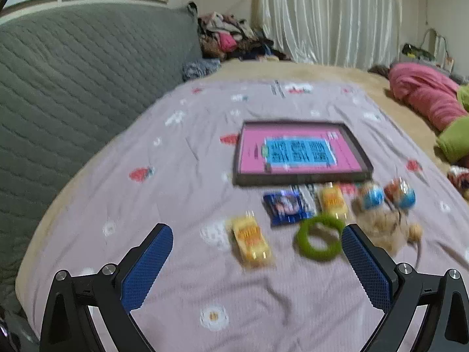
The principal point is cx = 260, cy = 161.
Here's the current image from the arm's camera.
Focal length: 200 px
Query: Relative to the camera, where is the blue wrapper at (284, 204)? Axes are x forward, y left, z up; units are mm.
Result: (341, -44, -65)
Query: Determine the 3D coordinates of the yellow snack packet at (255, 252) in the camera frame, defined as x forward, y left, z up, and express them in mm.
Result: (266, 5, -120)
